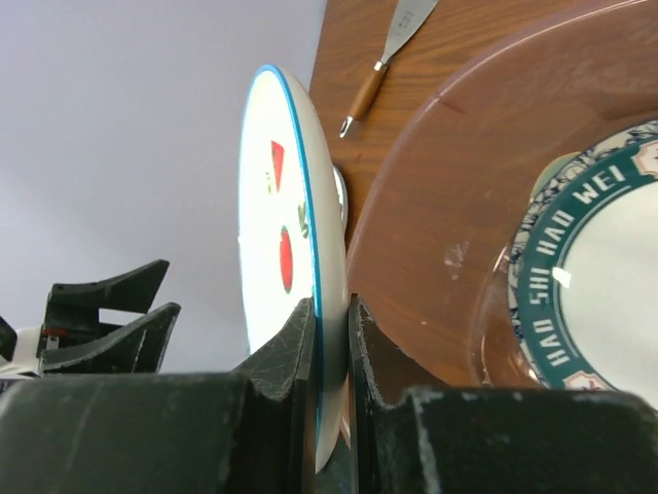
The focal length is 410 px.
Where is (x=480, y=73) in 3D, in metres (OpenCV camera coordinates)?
(0.089, -0.111, 0.248)

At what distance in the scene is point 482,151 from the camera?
1.037 feet

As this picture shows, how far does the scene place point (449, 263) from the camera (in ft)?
1.505

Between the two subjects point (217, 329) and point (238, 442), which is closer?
point (238, 442)

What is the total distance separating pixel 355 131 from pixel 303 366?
612mm

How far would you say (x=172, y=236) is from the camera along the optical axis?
31.15 inches

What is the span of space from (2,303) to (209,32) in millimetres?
593

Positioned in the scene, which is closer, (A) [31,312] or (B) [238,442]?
(B) [238,442]

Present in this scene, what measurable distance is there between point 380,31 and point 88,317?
1.828 feet

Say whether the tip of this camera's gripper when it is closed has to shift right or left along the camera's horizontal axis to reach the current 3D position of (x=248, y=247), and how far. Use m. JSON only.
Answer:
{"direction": "left", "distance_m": 0.063}

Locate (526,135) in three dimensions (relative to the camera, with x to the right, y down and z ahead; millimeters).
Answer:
(144, -89, 304)

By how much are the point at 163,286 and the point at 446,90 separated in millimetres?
710

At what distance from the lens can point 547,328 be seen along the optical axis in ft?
0.987

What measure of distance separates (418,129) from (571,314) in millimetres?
175

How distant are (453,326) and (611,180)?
0.226 m

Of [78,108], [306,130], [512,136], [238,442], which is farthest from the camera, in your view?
[78,108]

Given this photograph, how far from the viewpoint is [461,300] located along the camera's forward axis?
0.443 meters

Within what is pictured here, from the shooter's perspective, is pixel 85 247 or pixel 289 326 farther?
pixel 85 247

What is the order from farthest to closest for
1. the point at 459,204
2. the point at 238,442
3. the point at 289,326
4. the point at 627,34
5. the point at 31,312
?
the point at 31,312
the point at 459,204
the point at 627,34
the point at 289,326
the point at 238,442

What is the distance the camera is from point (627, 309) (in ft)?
0.875

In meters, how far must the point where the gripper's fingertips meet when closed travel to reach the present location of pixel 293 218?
0.085

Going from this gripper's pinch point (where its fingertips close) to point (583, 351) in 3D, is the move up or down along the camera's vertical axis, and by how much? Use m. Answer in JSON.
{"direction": "down", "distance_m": 0.051}

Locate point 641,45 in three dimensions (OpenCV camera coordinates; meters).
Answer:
(0.152, -0.104, 0.200)

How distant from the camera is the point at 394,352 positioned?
89 mm

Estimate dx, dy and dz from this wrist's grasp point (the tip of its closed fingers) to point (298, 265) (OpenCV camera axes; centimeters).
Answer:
(-1.9, -1.2, 6.9)

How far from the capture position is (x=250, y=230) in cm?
29.2

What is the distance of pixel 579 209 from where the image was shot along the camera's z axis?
0.956ft
